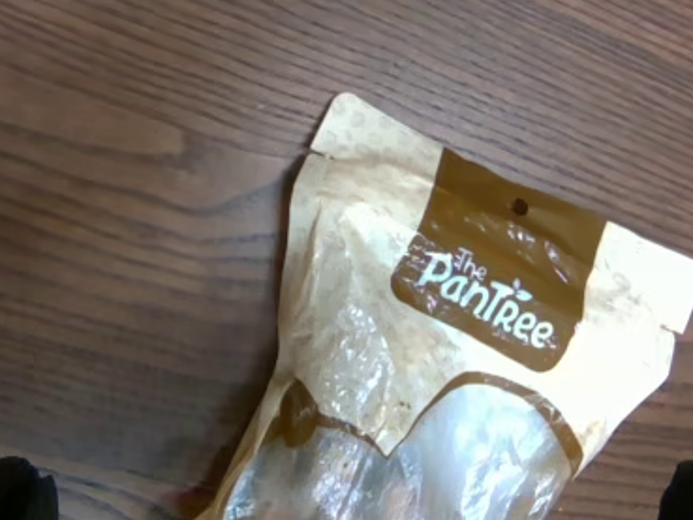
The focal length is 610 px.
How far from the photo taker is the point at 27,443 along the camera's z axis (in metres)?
0.21

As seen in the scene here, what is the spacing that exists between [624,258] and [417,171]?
0.09 meters

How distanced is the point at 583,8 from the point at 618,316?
0.393 ft

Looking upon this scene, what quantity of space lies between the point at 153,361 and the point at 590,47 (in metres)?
0.20

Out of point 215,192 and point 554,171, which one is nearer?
point 215,192

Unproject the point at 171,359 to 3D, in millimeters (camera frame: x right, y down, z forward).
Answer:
(-63, 36, 219)

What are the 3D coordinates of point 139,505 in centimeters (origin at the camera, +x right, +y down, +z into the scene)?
(-7.7, 9.1, 22.1)

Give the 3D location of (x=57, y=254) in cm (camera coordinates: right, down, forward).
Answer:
(-10.0, -0.2, 20.9)

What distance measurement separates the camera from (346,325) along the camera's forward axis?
201 millimetres

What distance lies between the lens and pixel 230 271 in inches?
8.70

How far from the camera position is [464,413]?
21.3cm

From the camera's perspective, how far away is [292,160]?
22.3 centimetres

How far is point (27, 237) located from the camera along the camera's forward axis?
207 mm

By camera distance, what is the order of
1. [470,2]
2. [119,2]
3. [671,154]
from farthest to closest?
[671,154] > [470,2] > [119,2]

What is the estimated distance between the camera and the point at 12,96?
0.665 ft

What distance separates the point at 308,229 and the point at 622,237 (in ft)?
0.42

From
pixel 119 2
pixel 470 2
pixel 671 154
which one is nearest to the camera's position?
pixel 119 2

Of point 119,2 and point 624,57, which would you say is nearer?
point 119,2

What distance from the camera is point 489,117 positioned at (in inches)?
9.29

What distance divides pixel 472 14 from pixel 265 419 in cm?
16.8

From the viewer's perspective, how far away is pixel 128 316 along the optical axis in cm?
21.5

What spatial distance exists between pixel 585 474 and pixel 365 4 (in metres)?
0.21
